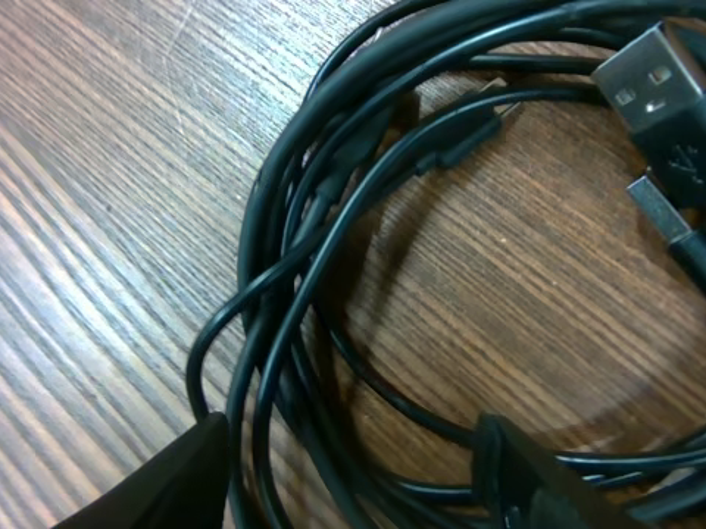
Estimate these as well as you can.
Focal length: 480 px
the point at 403,484 z distance from camera (inches)	4
range to the point at 269,318 (inches)	4
the point at 6,479 ↔ the point at 274,43 distance (inches)	6
camera range to the point at 6,479 (inches)	5
the point at 274,43 depth from viewpoint (inches)	5
est. distance the point at 403,484 to the point at 406,44 (inches)	4
